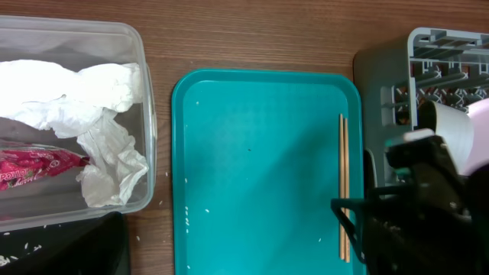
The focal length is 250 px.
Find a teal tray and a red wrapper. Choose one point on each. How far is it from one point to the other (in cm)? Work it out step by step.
Teal tray: pixel (255, 127), depth ~ 38.2 cm
Red wrapper: pixel (31, 161), depth ~ 24.2 cm
Offset across the image ~ 23.0 cm
Depth offset = 38.2 - 24.2 = 14.0 cm
Total distance = sqrt(offset across the image**2 + depth offset**2) = sqrt(23.0**2 + 14.0**2) = 26.9 cm
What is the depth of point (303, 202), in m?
0.398
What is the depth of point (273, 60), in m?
0.397
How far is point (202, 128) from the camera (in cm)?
36.2
